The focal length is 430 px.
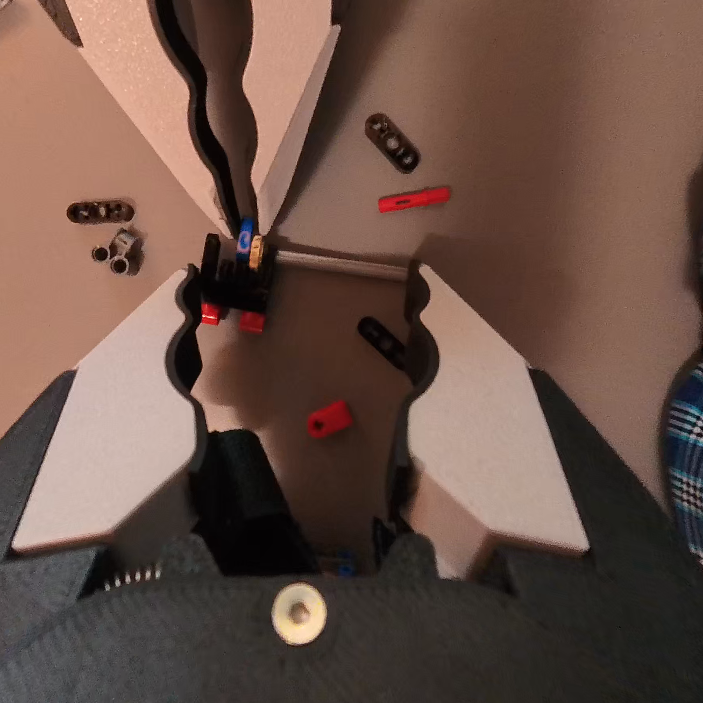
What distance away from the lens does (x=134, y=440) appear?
0.072 m

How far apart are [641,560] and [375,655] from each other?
0.129ft

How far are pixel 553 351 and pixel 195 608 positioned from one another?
141 millimetres

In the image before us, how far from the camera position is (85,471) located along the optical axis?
67 millimetres

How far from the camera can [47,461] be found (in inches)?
2.64

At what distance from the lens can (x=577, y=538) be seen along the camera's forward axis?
0.067 m

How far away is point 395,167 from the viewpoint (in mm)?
147

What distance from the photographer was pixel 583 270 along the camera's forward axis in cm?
15.6

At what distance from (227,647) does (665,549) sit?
0.059 m

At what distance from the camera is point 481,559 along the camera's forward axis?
0.068 metres

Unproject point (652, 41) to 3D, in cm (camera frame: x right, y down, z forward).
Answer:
(9.8, -10.5, 14.9)

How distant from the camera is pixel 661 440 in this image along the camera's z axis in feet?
0.535

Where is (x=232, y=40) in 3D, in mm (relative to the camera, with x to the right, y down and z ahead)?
(-44, -112, 142)

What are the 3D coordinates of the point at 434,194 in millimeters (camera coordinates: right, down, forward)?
(26, -54, 145)

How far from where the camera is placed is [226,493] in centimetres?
8.4
